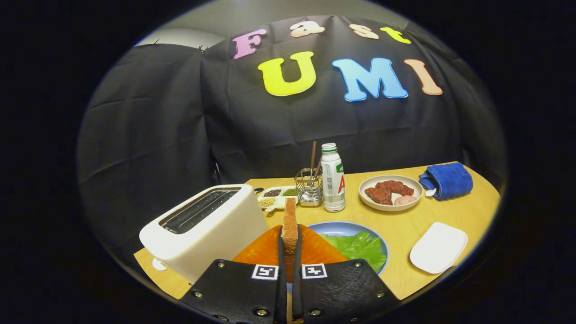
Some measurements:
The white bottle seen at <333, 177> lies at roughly 326 mm from the camera.
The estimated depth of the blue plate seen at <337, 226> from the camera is 255 mm.
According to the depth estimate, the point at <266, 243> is 96 mm from the camera.
